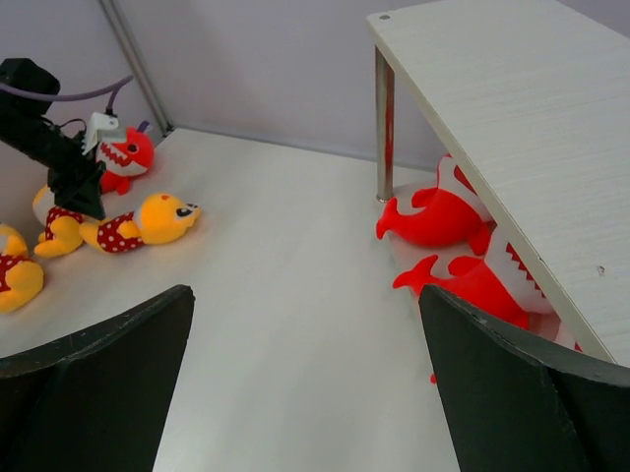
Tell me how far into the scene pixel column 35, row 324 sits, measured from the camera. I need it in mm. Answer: 654 millimeters.
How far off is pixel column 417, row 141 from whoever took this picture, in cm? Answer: 78.9 centimeters.
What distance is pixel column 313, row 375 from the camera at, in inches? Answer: 20.9 inches.
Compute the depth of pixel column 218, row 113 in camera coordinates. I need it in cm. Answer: 97.2 centimeters.
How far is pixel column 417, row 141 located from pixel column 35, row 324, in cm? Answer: 78.4 centimeters.
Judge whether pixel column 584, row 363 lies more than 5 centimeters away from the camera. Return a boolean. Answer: True
